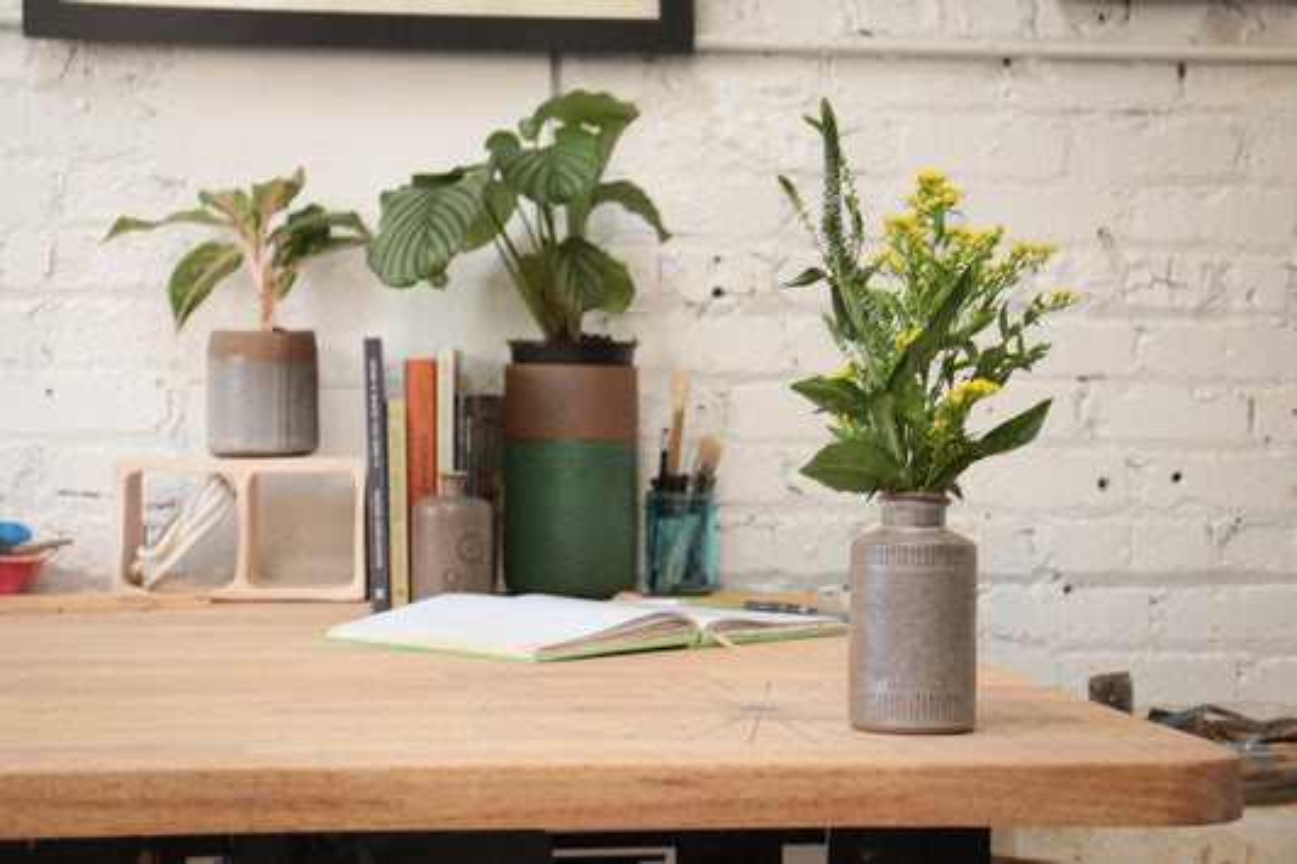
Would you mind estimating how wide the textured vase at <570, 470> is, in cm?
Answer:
12.3 centimetres or so.
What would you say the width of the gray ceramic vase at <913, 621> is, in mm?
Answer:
Somewhere near 74 millimetres.
